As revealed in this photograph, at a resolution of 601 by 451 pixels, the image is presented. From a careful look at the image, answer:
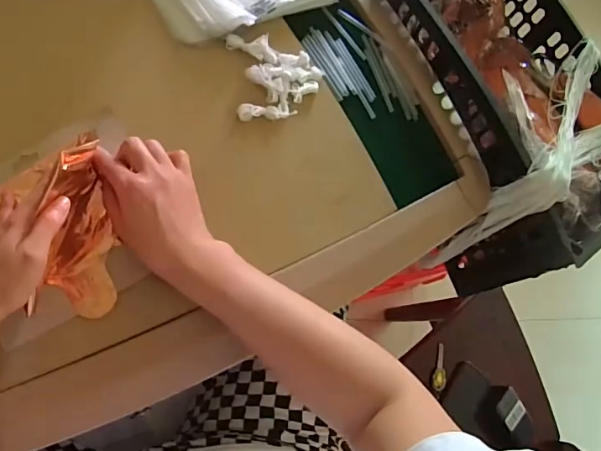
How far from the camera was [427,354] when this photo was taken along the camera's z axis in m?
0.88

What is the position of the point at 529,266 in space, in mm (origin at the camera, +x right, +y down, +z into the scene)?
(307, 46, 627)

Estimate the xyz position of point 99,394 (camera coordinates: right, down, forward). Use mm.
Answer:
(-170, 150, 411)

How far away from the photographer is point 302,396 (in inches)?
16.23

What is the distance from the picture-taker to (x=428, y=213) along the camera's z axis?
0.55 metres

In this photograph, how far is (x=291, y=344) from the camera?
0.40 metres

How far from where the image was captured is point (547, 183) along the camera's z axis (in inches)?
21.43

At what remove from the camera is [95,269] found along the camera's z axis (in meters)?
0.42

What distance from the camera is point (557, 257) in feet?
1.88

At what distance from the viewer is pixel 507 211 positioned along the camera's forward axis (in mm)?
606

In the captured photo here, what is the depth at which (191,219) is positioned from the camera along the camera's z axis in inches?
16.48

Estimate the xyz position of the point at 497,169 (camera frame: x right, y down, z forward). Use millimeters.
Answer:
(275, -74, 666)
